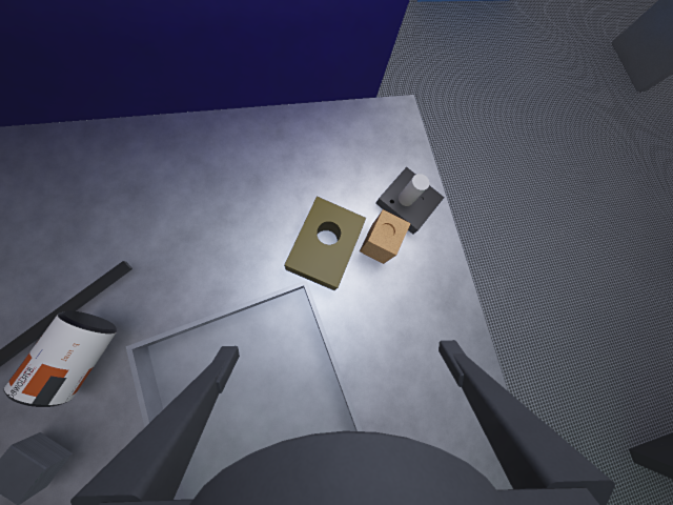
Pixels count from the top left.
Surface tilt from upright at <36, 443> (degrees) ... 0°
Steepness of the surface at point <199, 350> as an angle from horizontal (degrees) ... 0°
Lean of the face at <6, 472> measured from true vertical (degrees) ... 90°
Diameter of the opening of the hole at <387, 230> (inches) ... 1 in
